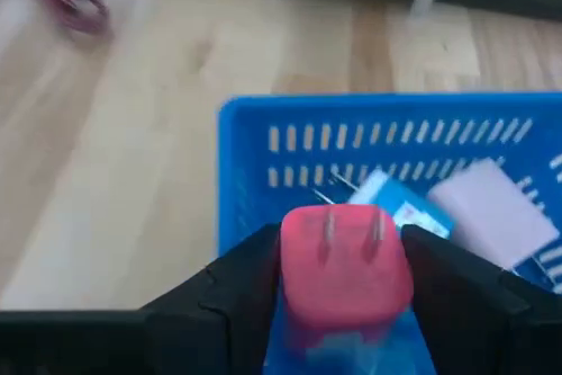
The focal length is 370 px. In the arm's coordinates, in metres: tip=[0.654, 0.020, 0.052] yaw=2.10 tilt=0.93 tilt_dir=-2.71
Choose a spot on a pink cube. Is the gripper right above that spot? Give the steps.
Pink cube: at (342, 265)
Where the gripper would land: (341, 236)
Gap right in the image: about -0.004 m
Gap up in the image: about -0.013 m
Image right, in the arm's axes = (cos(yaw), sin(yaw)) = (cos(2.10), sin(2.10)) = (-0.505, 0.863)
Image up, in the arm's axes = (-sin(yaw), cos(yaw)) = (-0.863, -0.505)
Move = gap right * image right + gap up * image up = -0.004 * (-0.505, 0.863) + (-0.013) * (-0.863, -0.505) = (0.013, 0.003) m
New position = tip + move = (0.654, 0.020) + (0.013, 0.003) = (0.667, 0.023) m
Length of the move = sqrt(0.013^2 + 0.003^2) = 0.013 m
Lined up (within 0.02 m)? 0.013 < 0.02, so yes
